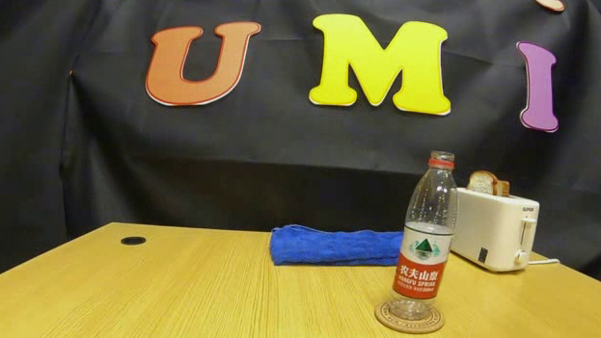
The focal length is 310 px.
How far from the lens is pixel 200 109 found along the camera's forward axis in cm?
69.7

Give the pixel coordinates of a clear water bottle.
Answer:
(425,242)

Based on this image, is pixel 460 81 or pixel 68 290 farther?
pixel 460 81

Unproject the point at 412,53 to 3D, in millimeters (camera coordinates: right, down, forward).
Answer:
(270, -338, 677)

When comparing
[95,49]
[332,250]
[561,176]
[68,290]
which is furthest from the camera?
[95,49]

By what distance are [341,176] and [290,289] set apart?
1.168 feet

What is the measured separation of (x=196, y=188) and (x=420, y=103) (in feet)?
1.863

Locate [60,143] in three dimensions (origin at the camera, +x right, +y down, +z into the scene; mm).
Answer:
(-652, -119, 646)

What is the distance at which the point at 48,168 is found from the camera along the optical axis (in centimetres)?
60.9

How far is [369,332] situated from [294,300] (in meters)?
0.108

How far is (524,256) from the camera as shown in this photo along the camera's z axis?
439mm

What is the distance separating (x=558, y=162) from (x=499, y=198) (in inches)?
15.21

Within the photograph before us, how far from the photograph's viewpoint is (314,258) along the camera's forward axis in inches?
19.00

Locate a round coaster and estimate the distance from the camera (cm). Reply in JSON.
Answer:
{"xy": [409, 318], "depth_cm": 29.0}

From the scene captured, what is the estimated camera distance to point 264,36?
0.722 metres

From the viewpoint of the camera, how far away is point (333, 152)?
2.215 feet

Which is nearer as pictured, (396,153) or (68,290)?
(68,290)

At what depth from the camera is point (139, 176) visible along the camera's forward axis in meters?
0.685

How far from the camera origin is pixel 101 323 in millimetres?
224

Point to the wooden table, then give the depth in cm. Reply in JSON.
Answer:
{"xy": [93, 324], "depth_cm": 21.7}
